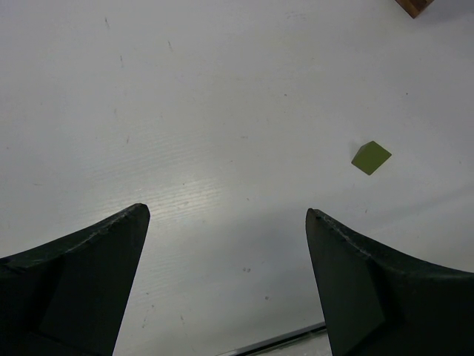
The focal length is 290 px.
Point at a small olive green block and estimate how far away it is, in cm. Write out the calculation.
Location: (371, 156)
Endpoints: (362, 170), (380, 145)
Apparent size = sqrt((380 - 362)^2 + (170 - 145)^2) = 31 px
Actual size ≈ 3.7 cm
Depth = focal length * actual size / apparent size = 290 * 3.7 / 31 = 34.6 cm
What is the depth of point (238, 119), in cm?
36.4
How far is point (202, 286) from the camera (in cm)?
33.6
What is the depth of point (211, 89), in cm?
36.7
